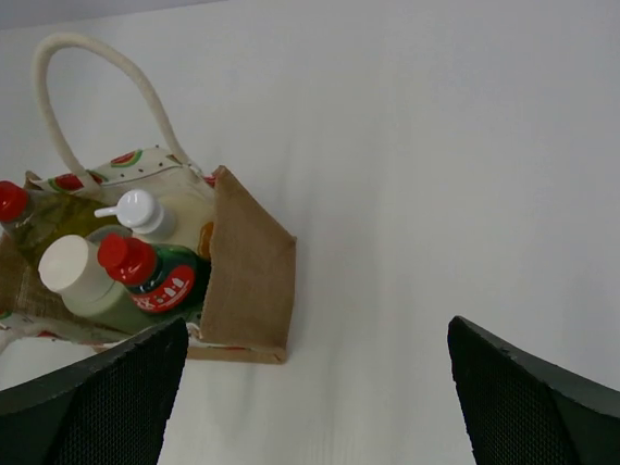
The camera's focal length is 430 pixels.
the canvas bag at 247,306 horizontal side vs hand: left
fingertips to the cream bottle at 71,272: 25.9 centimetres
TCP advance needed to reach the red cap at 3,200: 15.6 centimetres
